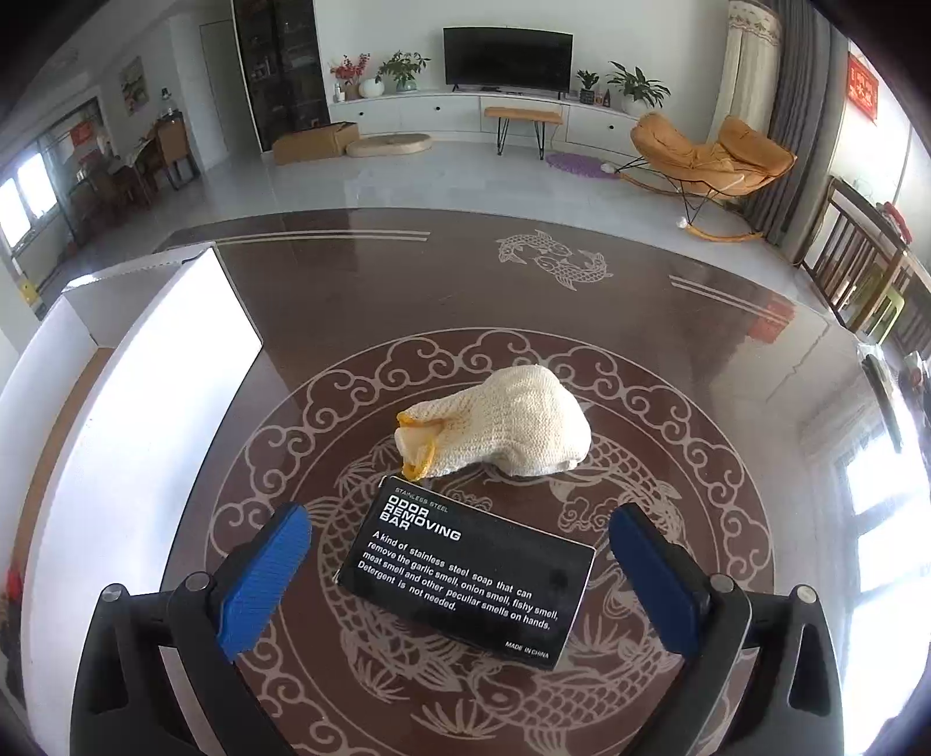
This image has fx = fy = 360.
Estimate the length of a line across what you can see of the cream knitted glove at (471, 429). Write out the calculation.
Actual size ≈ 9.8 cm
Edge pixels: (395, 442), (582, 412)
Apparent size = √((582 - 395)² + (442 - 412)²) = 189 px
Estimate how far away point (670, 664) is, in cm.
12.8
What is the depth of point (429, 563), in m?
0.139
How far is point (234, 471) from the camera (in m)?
0.200
